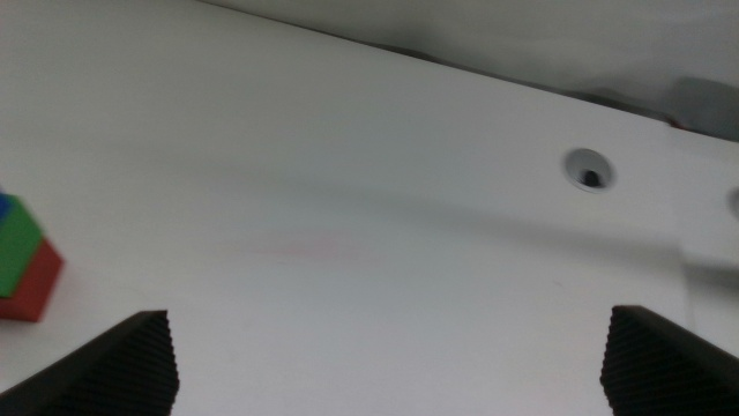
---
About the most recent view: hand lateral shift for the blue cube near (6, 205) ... left 22.9 cm
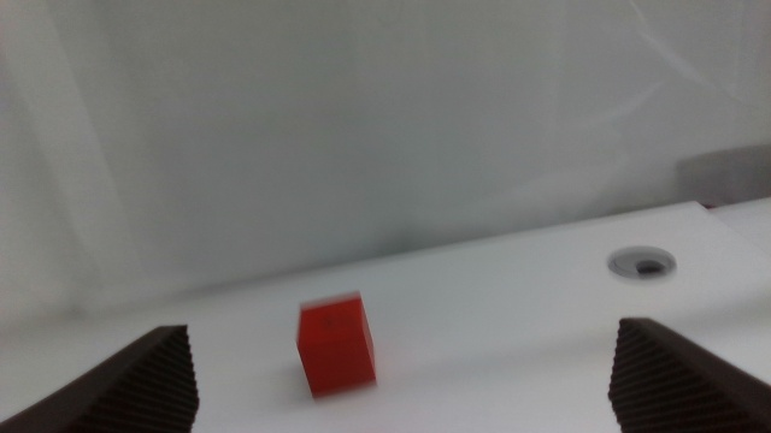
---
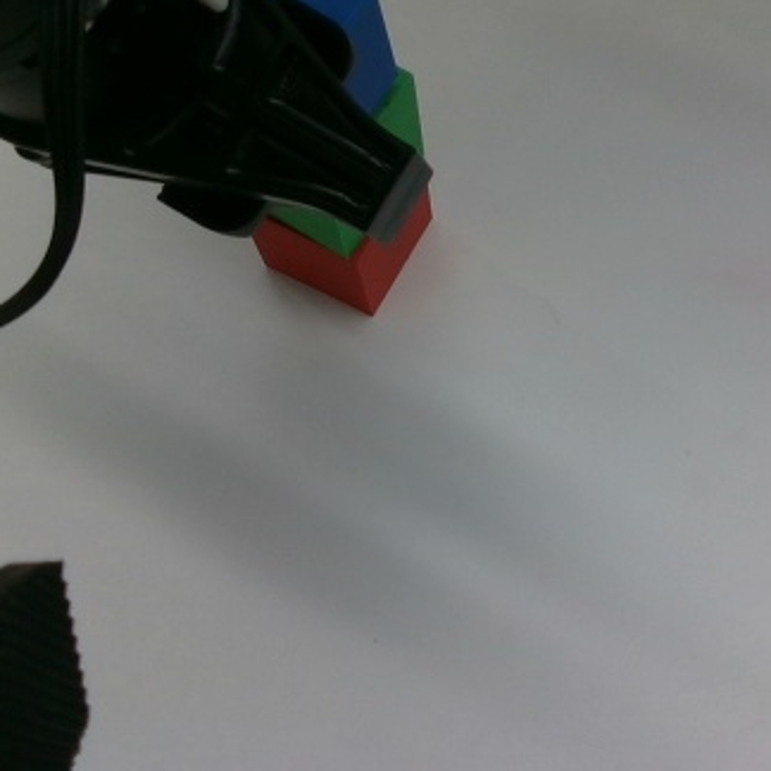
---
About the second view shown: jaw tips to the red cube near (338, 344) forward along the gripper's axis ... 23.9 cm
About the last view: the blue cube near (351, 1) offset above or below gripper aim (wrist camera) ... up 5.5 cm
